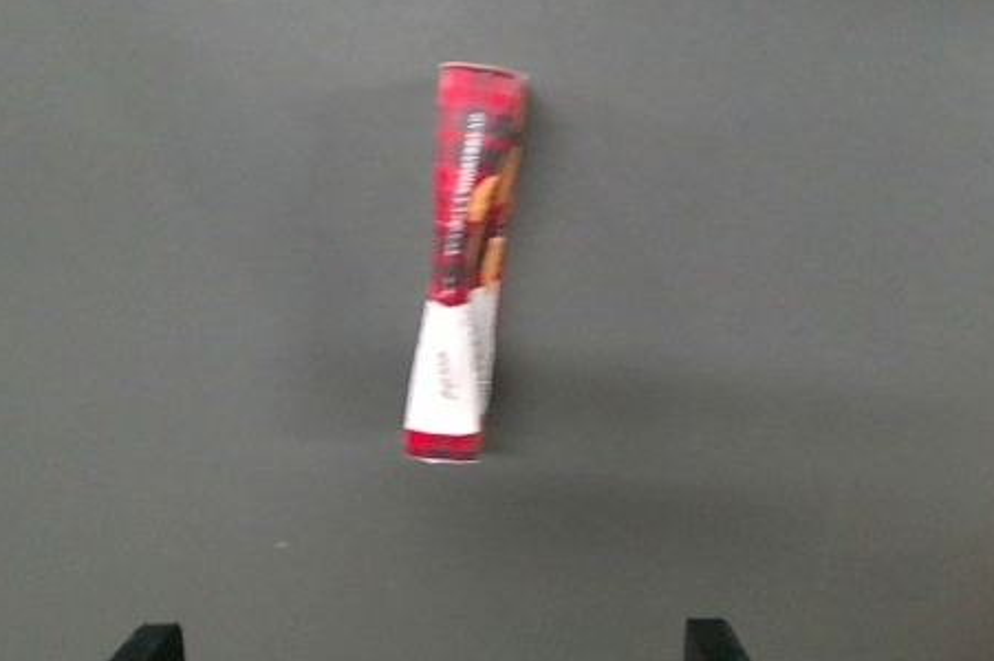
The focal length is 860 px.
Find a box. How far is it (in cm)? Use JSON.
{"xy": [466, 258], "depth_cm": 44.2}
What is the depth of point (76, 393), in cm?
57.5
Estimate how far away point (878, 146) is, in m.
0.530
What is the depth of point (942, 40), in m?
0.514
